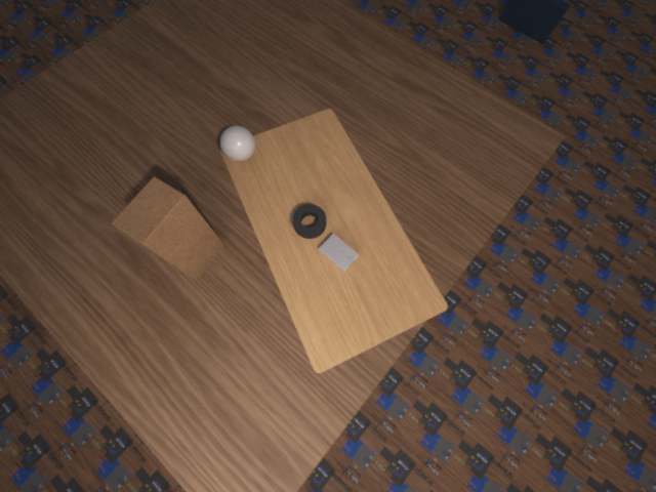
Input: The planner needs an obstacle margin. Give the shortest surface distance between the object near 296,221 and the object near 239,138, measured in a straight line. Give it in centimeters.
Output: 14.7 centimeters
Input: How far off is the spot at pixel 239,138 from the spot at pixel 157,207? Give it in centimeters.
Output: 25.1 centimeters
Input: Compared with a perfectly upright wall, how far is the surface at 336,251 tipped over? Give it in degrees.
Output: 89°
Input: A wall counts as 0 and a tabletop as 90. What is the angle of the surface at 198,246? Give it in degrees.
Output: 0°
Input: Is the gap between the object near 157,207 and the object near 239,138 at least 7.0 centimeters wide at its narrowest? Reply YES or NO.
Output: YES
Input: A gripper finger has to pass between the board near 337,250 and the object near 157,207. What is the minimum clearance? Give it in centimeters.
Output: 17.5 centimeters
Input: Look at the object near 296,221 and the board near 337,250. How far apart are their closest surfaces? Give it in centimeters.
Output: 1.8 centimeters
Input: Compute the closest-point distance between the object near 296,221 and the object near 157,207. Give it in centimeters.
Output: 13.2 centimeters
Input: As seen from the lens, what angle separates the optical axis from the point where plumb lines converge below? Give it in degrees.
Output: 20°
